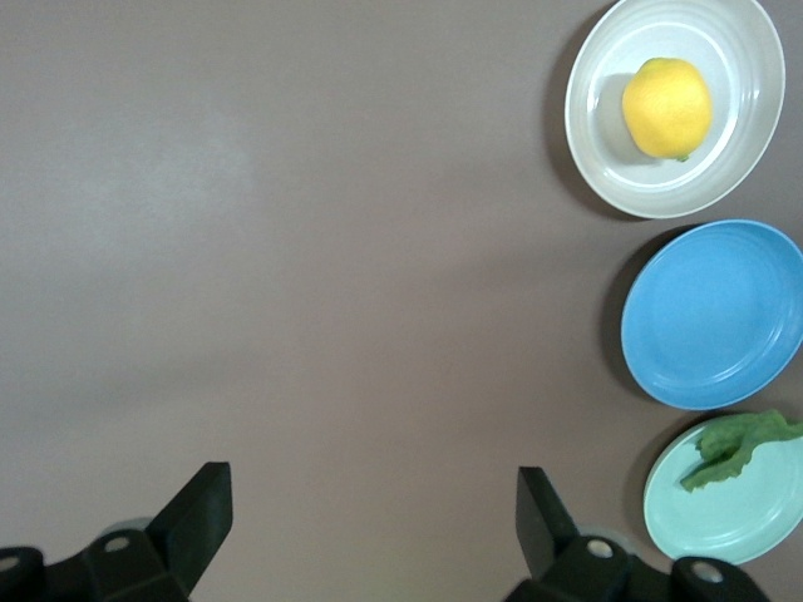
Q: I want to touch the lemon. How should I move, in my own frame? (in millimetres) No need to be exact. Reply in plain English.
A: Measured from the fingertips in the gripper frame, the lemon lies 219 millimetres to the right, 201 millimetres up and 241 millimetres forward.
